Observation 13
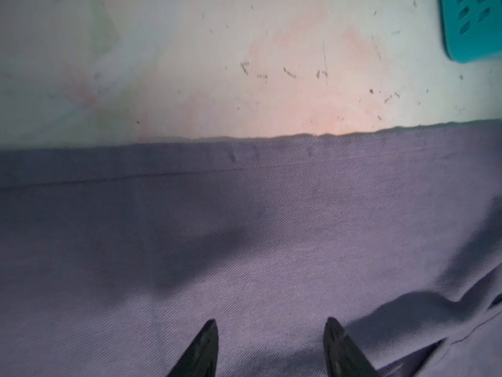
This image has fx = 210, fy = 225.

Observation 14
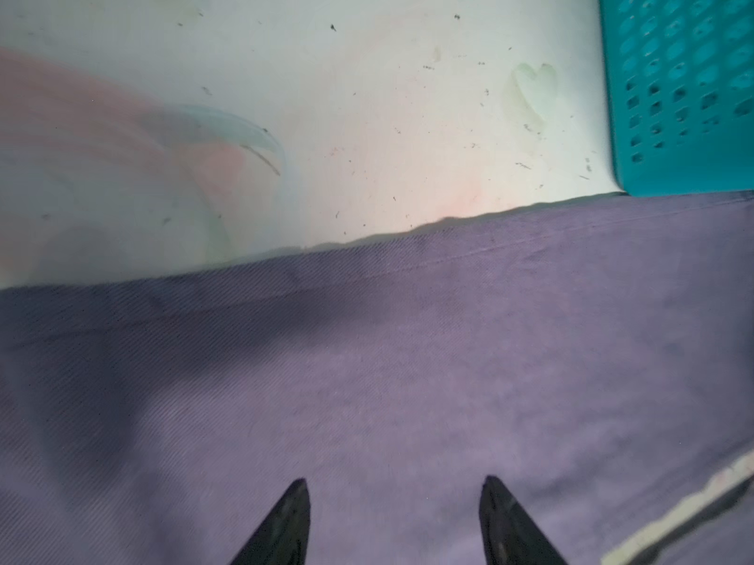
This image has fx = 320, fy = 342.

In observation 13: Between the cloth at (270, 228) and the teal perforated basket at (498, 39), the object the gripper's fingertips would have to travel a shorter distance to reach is the cloth.
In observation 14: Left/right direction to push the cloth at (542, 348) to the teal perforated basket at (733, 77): right.
